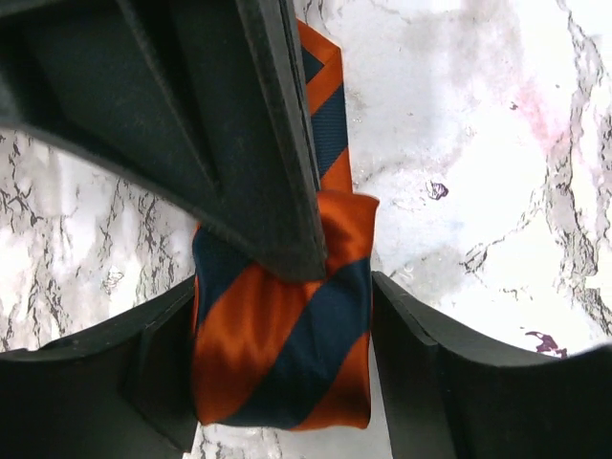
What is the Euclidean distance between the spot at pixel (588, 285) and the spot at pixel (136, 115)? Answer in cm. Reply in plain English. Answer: The distance from the spot at pixel (588, 285) to the spot at pixel (136, 115) is 17.9 cm.
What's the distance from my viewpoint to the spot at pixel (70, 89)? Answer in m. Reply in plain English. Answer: The estimated depth of the spot at pixel (70, 89) from the camera is 0.080 m.
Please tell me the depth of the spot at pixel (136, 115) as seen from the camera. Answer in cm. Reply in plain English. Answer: The spot at pixel (136, 115) is at a depth of 8.1 cm.
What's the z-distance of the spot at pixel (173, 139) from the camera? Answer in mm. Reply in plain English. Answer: Along the camera's viewing axis, the spot at pixel (173, 139) is 83 mm out.
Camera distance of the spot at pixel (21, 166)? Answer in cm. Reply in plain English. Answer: The distance from the camera to the spot at pixel (21, 166) is 15.9 cm.
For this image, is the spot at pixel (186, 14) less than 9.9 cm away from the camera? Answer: yes
